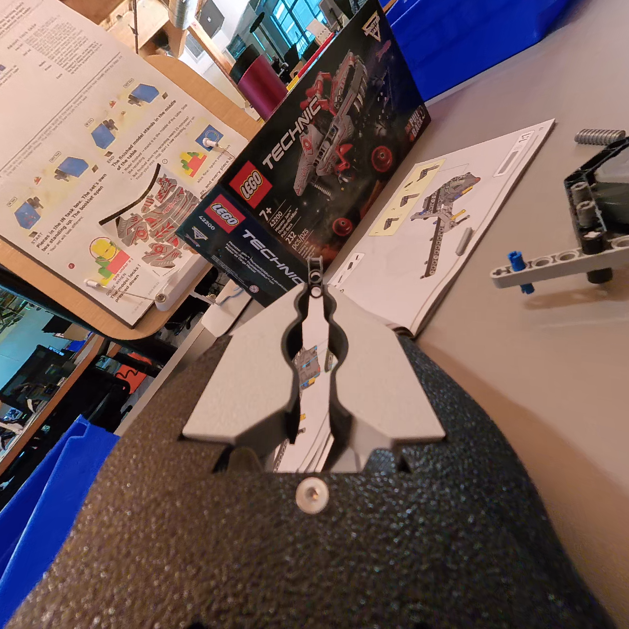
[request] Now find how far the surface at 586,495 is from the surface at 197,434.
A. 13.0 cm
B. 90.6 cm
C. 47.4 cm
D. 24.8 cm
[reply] A
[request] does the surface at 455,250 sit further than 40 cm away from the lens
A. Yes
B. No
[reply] B
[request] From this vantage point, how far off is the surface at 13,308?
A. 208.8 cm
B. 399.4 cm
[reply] B
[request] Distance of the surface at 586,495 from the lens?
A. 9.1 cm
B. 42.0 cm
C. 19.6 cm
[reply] A
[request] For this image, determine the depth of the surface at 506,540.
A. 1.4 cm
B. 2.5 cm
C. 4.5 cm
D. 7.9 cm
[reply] C
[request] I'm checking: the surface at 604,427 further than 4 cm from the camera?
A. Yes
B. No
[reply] A
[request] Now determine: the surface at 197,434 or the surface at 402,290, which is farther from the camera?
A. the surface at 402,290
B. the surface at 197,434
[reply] A
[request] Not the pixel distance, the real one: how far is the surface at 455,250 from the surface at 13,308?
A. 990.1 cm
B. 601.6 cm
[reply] B
